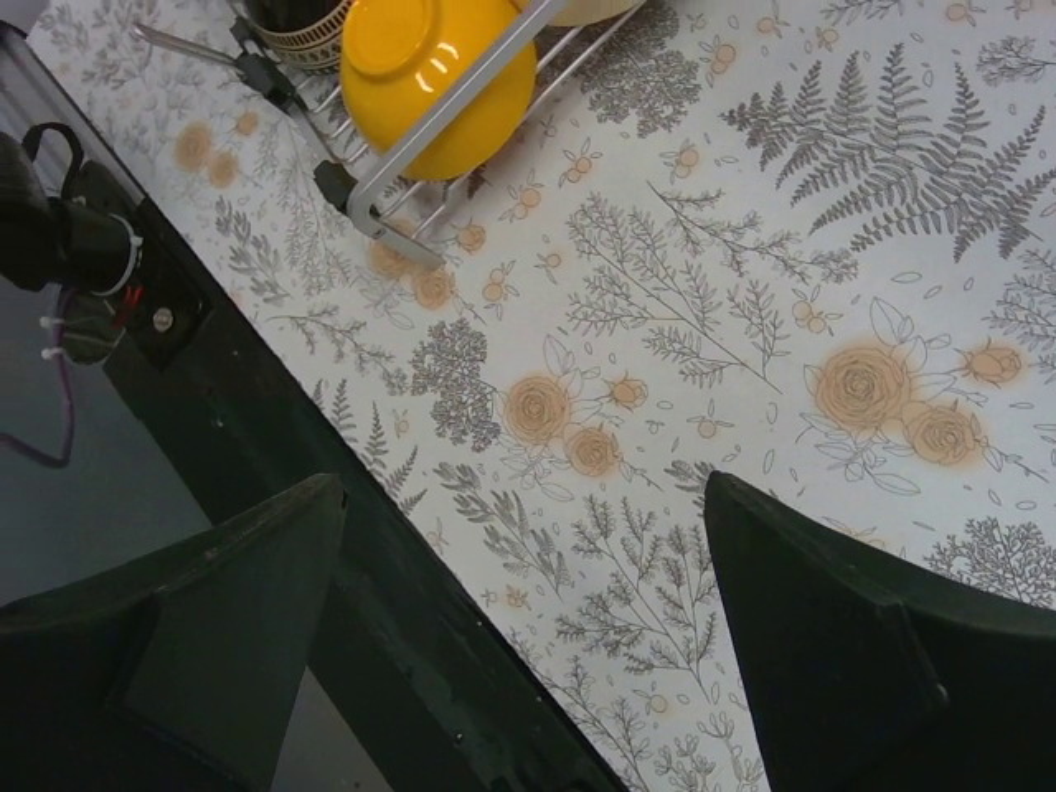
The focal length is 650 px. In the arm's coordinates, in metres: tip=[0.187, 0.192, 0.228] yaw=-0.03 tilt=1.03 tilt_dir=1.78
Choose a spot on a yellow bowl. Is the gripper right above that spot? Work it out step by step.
Yellow bowl: pixel (405, 48)
Going straight down, the gripper lands at: (677, 479)
Gap right in the picture ≈ -0.105 m
Gap up in the picture ≈ 0.205 m
Picture right, in the arm's axes = (cos(yaw), sin(yaw)) = (cos(-0.03), sin(-0.03)) = (1.000, -0.030)
Picture up, in the arm's axes = (-sin(yaw), cos(yaw)) = (0.030, 1.000)
Move = gap right × picture right + gap up × picture up = -0.105 × (1.000, -0.030) + 0.205 × (0.030, 1.000) = (-0.099, 0.208) m
New position = tip + move = (0.187, 0.192) + (-0.099, 0.208) = (0.088, 0.400) m
Distance to move = √((-0.099)² + 0.208²) = 0.230 m
Lined up (within 0.02 m)? 0.230 ≥ 0.02, so no
